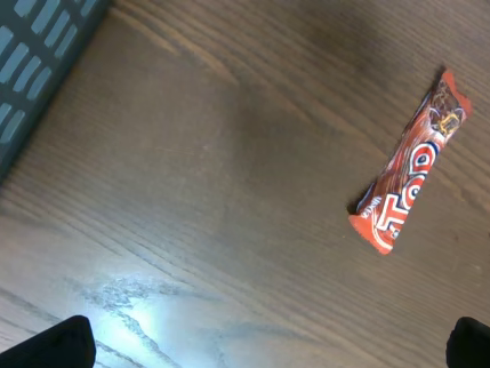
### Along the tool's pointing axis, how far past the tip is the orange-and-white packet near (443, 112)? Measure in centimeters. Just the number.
28.6

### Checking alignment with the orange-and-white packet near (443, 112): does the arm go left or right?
right

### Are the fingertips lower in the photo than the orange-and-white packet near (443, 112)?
yes

